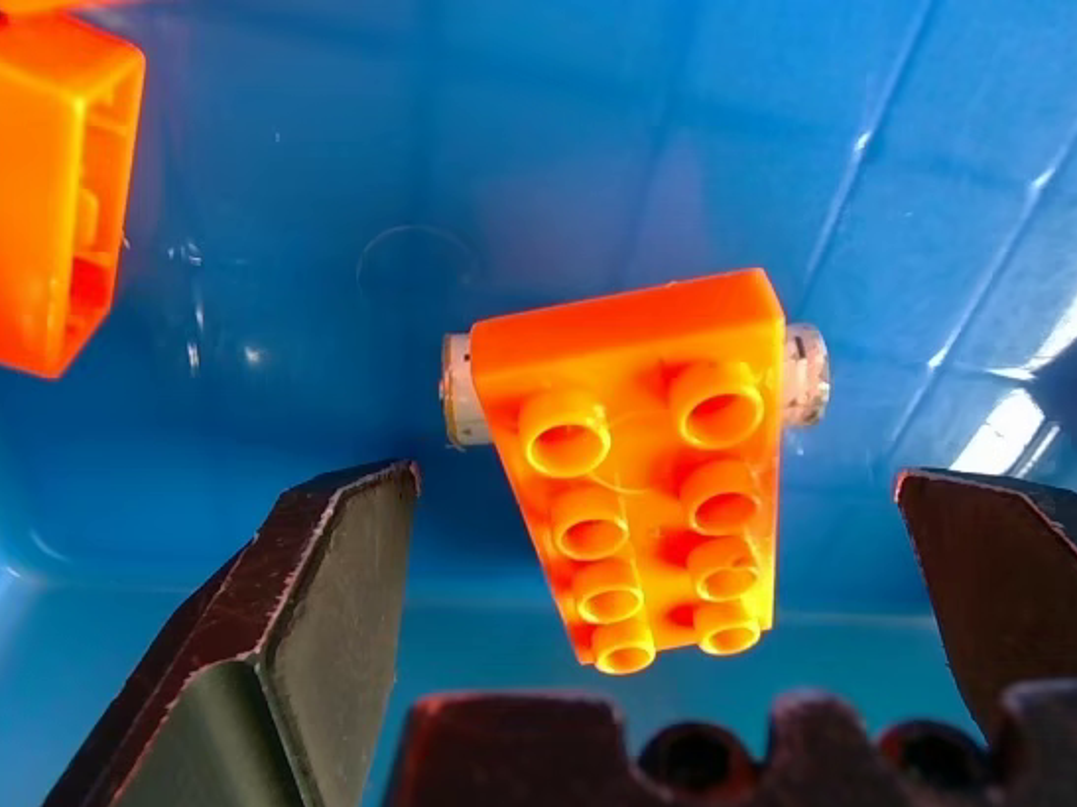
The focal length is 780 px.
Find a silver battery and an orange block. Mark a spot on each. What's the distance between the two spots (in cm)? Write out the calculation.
Silver battery: at (455, 388), depth ≈ 8.8 cm
Orange block: at (642, 463), depth ≈ 9.3 cm
Gap across the image ≈ 2.3 cm
Depth gap = 9.3 − 8.8 = 0.5 cm
Straight-line distance = √(gap across the image² + depth gap²) = √(2.3² + 0.5²) = 2.4 cm
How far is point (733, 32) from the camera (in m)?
0.08
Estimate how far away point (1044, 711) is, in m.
0.06
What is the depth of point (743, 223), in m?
0.10
